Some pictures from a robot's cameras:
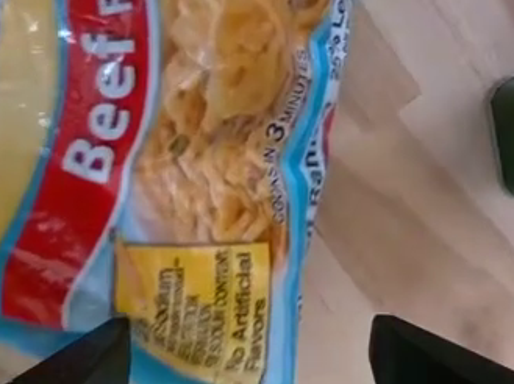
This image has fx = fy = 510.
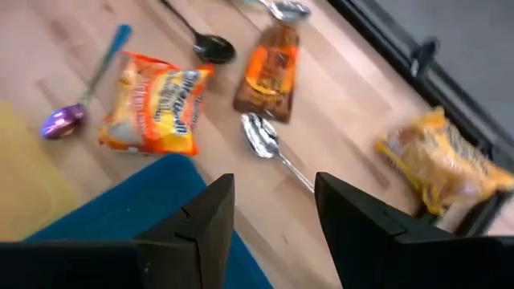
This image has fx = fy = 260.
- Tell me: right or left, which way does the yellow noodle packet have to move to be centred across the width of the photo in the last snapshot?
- Left
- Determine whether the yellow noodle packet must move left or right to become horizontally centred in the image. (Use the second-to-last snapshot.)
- Right
